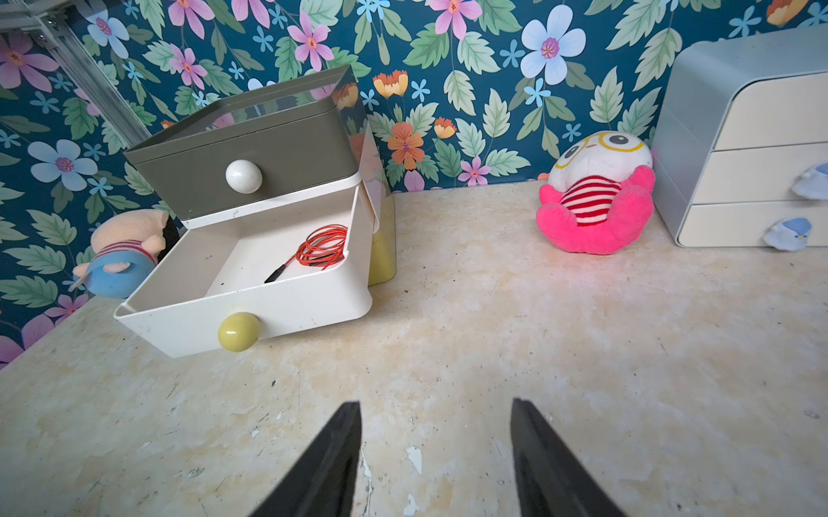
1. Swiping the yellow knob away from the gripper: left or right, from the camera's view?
left
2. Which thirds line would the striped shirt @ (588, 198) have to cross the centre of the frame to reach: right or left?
left
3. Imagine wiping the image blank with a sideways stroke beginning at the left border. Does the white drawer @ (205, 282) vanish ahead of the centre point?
yes
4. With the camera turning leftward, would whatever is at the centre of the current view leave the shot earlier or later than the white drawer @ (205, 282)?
earlier
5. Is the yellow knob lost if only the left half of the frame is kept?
no
